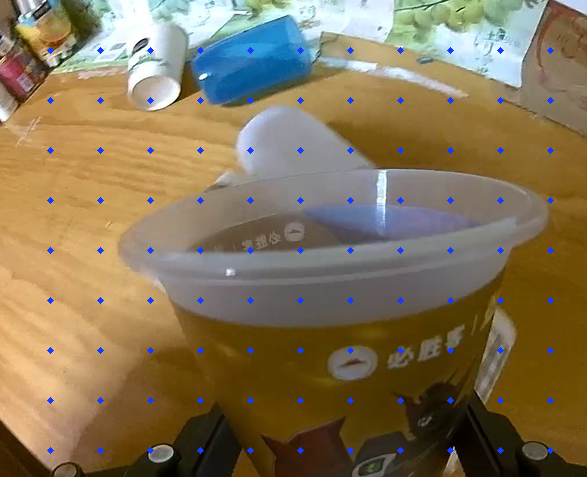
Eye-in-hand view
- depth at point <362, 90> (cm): 32.0
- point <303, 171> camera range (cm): 21.9
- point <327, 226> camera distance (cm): 11.2
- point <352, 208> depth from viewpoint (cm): 11.2
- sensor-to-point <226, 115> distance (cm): 33.1
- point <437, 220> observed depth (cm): 9.6
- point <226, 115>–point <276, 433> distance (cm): 31.8
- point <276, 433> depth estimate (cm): 6.0
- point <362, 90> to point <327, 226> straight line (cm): 25.6
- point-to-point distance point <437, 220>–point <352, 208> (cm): 2.7
